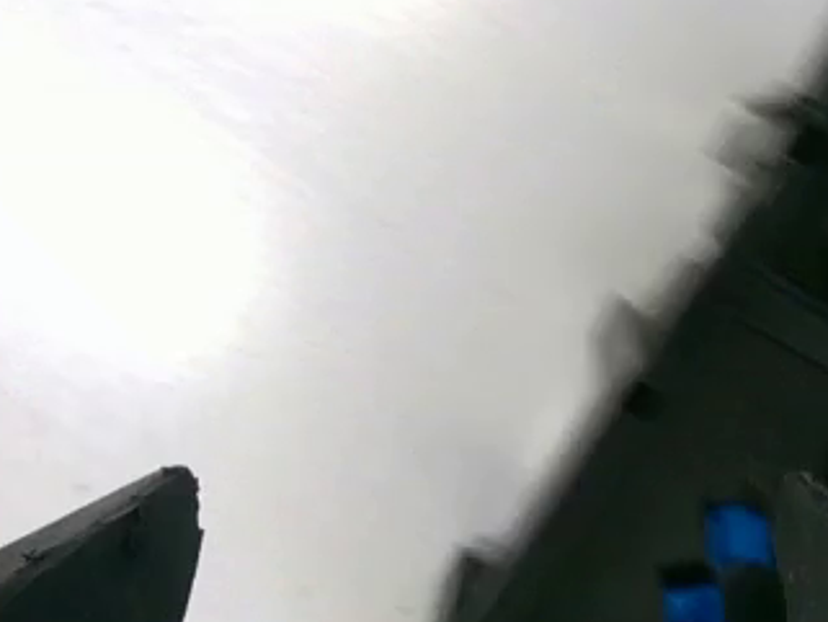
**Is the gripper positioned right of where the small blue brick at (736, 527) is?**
No.

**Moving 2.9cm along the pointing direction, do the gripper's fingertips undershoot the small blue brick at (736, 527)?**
Yes.

